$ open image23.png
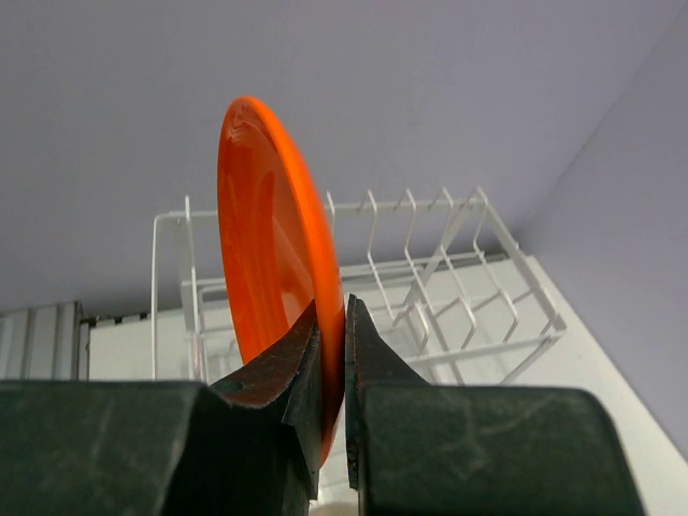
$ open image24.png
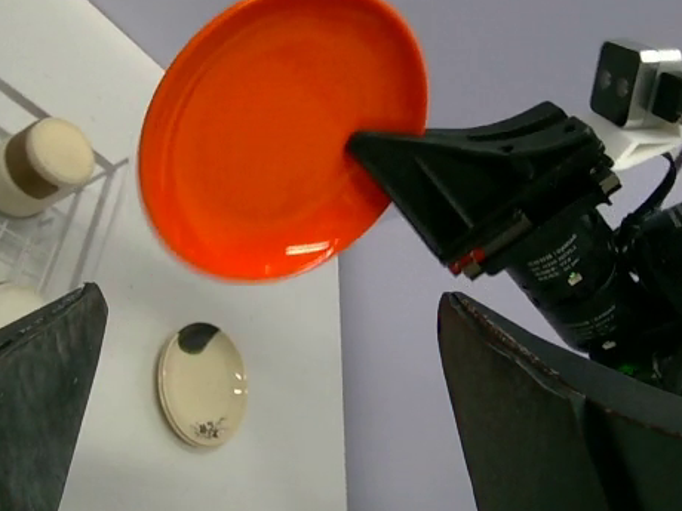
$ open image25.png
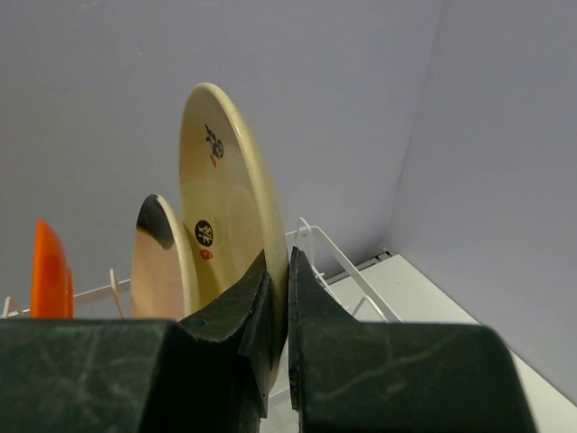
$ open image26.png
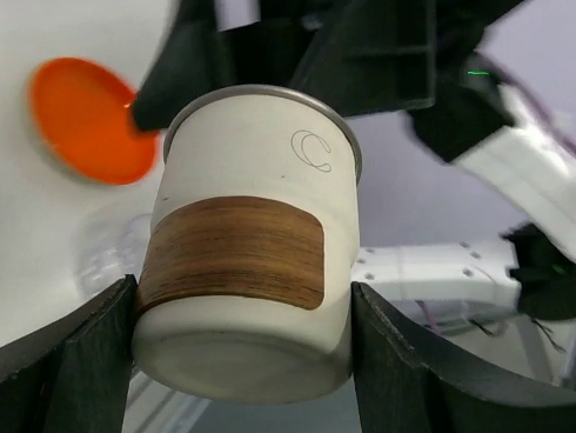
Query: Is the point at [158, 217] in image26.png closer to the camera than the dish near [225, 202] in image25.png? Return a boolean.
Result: True
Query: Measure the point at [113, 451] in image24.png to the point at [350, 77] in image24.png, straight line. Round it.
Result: 20 inches.
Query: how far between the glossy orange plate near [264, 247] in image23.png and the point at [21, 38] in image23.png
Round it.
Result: 10 inches.
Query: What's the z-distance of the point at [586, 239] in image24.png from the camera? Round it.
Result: 13 inches.
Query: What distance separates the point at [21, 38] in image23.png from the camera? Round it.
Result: 12 inches.
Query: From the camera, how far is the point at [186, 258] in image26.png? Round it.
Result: 5 inches.
